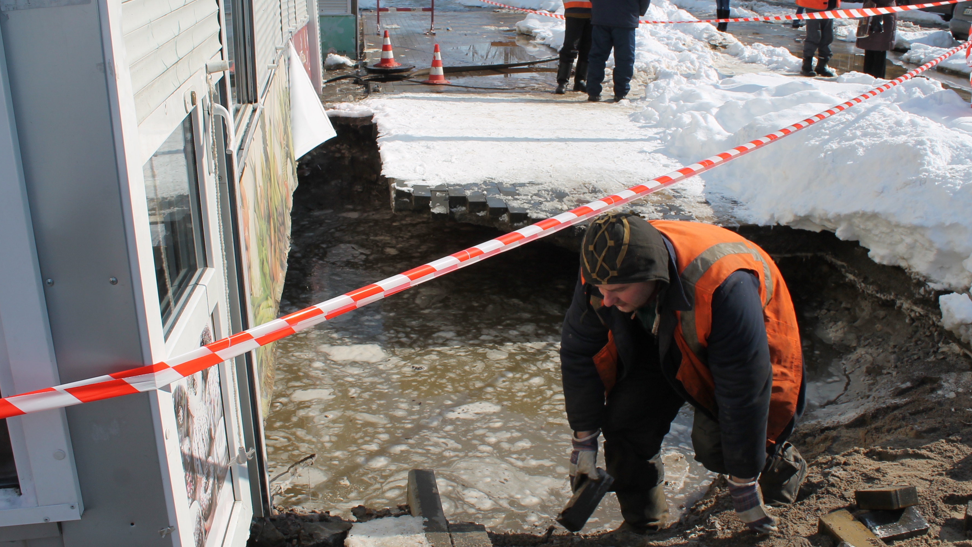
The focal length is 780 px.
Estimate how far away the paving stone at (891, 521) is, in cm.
291.0
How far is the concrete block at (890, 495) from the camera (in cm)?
292.0
